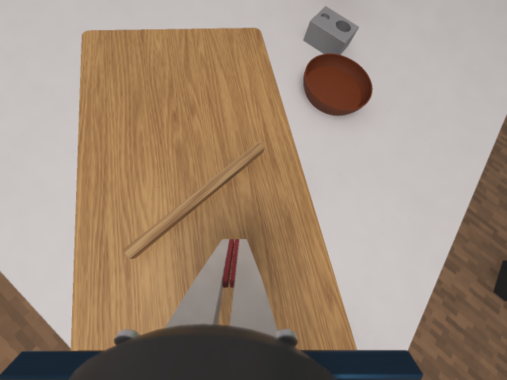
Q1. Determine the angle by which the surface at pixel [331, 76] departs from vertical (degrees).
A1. 90

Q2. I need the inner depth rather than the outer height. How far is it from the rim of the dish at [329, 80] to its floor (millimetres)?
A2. 16

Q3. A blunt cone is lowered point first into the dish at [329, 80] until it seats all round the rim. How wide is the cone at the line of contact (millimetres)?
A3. 92

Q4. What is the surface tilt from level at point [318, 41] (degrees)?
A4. 90

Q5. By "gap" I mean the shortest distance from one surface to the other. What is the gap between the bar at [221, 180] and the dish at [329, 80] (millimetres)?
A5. 98

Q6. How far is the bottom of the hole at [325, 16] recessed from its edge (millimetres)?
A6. 4

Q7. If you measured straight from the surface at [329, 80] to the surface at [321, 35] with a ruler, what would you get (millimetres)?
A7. 69

